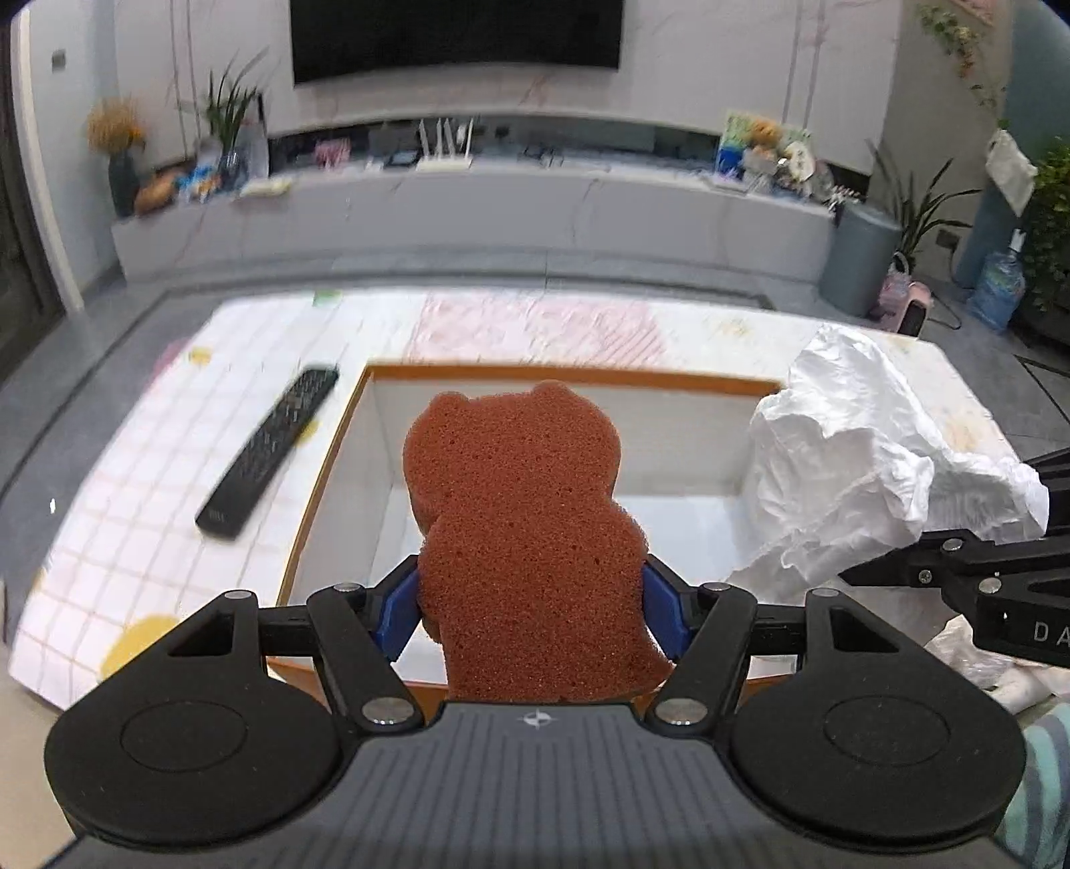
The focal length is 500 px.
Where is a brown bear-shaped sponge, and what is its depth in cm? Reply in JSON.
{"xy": [529, 522], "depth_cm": 14.6}
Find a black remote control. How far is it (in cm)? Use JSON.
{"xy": [268, 452], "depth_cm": 39.6}
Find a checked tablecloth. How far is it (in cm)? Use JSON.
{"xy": [134, 482], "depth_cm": 36.9}
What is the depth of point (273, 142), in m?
1.547
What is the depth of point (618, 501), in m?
0.384
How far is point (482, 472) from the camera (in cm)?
15.5
